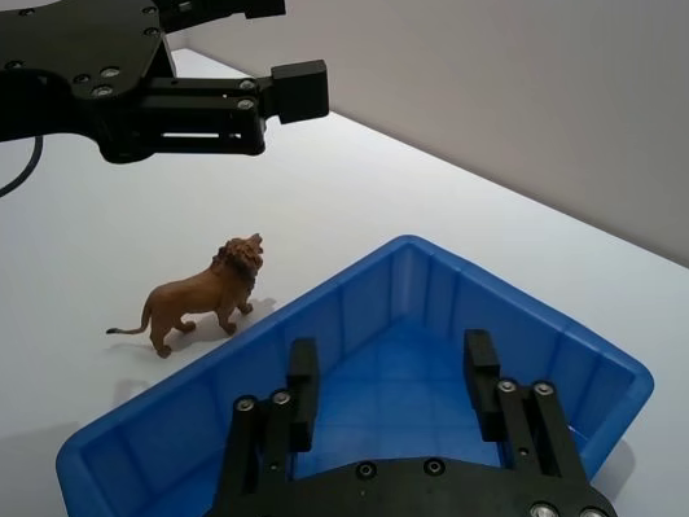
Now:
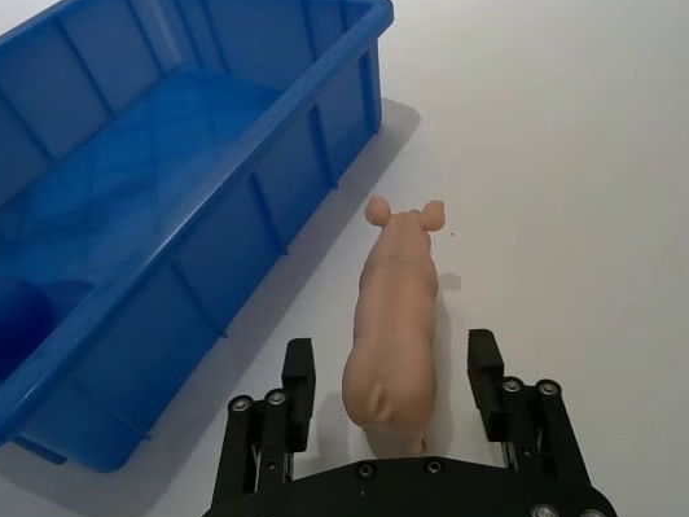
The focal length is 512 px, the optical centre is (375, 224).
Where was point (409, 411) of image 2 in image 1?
out of view
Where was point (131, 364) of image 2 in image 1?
out of view
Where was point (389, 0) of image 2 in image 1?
[650, 375]
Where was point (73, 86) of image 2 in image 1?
[328, 335]
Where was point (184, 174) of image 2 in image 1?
[403, 451]
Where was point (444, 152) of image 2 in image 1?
out of view
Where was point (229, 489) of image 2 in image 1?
on the gripper
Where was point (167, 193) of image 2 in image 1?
hidden
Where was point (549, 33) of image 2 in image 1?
out of view
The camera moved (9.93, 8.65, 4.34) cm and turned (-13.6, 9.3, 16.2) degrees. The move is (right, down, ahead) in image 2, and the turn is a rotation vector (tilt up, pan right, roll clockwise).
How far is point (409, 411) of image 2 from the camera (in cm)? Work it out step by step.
Match in image 1: out of view, so can't triangulate
Depth by eye ~ 14.9 cm
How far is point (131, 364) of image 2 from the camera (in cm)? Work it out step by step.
Match in image 1: out of view, so can't triangulate
Depth by eye ~ 17.1 cm
